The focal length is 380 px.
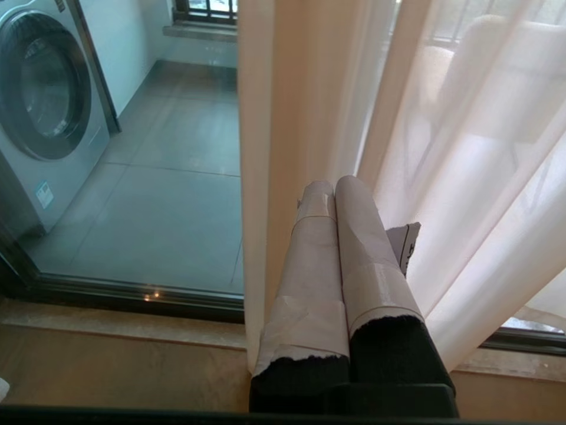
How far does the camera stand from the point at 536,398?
1088 mm

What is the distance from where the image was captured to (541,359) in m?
1.155

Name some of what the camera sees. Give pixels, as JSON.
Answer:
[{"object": "stone sill", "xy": [113, 324]}]

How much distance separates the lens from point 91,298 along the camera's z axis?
1240mm

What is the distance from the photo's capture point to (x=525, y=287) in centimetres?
78.5

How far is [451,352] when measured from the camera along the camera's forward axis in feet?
3.336
